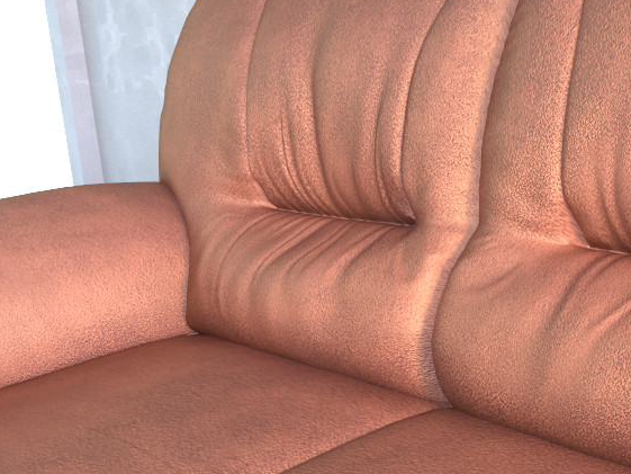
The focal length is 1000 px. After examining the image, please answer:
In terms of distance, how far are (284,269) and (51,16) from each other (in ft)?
9.67

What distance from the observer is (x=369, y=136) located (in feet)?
4.00

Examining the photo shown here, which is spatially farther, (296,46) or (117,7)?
(117,7)

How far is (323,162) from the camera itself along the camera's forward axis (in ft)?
4.29

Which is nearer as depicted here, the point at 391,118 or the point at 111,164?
the point at 391,118

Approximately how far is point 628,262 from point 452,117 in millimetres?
266

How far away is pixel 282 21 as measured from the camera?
139 cm

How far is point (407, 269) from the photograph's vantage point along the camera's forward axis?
1.12 m

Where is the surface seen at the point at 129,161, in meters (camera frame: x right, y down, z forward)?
(-0.72, -0.29, 3.82)

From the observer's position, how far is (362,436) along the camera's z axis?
103 cm

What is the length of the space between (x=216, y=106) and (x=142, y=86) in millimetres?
2254

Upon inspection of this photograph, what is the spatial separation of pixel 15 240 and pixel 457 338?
698 millimetres

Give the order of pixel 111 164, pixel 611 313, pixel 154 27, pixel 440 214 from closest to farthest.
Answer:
pixel 611 313 < pixel 440 214 < pixel 154 27 < pixel 111 164

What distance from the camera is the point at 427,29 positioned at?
1.18 meters

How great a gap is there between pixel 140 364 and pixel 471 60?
577 mm

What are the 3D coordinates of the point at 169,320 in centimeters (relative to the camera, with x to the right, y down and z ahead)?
(-22, 12, 148)

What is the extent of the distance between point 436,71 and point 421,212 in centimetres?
16

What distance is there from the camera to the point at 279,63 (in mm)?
1353

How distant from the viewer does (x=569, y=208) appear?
102 centimetres

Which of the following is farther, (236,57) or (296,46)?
(236,57)

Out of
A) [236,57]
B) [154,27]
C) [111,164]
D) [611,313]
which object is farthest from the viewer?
[111,164]

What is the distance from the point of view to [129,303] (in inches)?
56.9

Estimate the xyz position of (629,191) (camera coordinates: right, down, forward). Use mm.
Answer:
(294, -42, 947)
